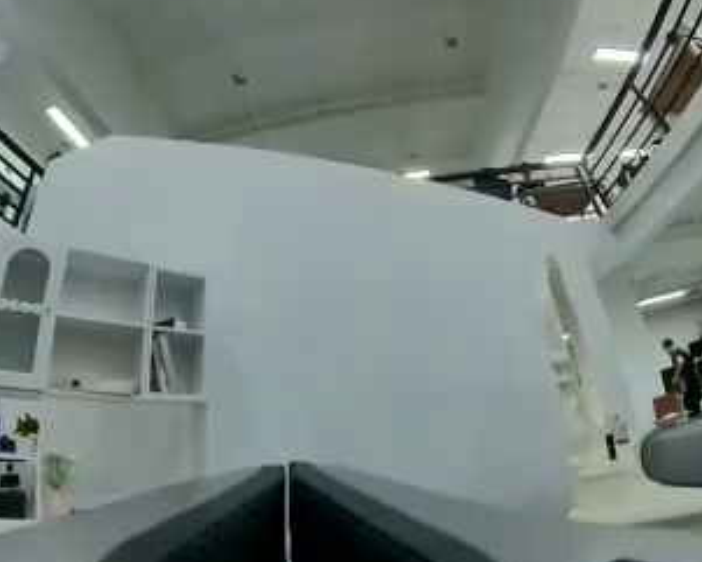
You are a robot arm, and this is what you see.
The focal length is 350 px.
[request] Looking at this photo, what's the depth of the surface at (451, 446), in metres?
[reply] The depth is 1.583 m.
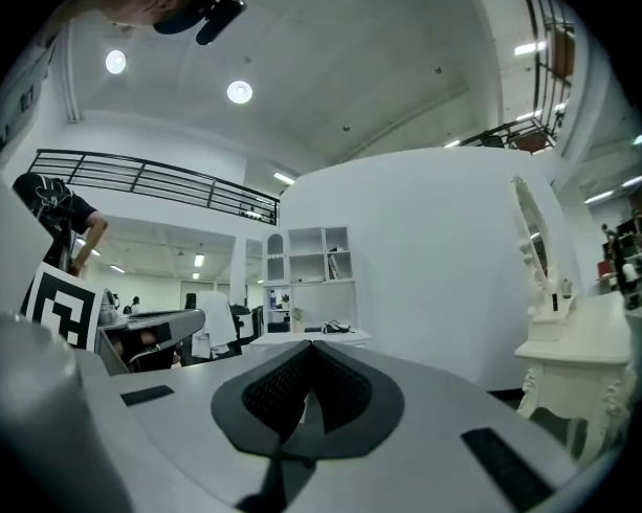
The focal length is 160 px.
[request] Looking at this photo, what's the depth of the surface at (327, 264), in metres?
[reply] The depth is 1.697 m.
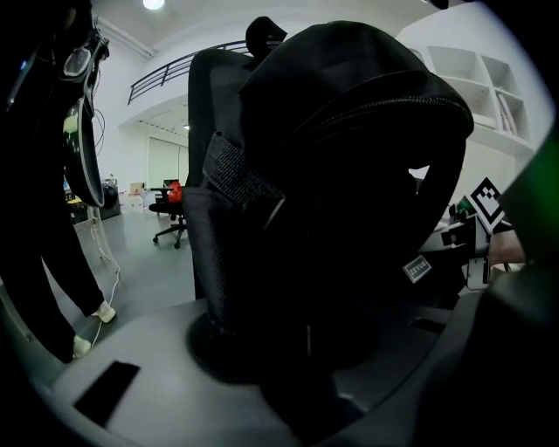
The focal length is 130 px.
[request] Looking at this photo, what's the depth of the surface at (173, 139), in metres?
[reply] The depth is 3.235 m.
